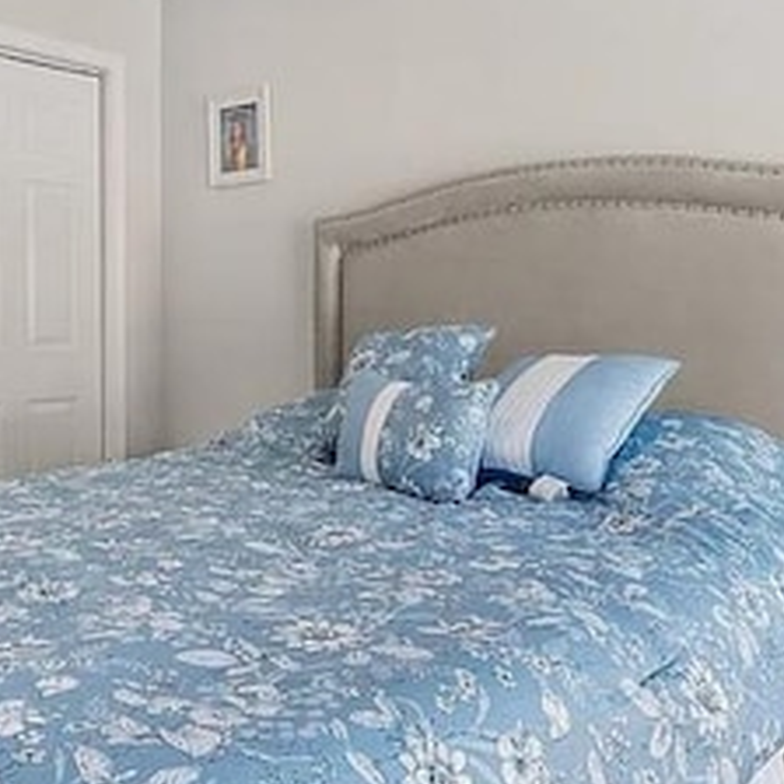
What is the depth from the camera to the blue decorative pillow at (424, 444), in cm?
215.8
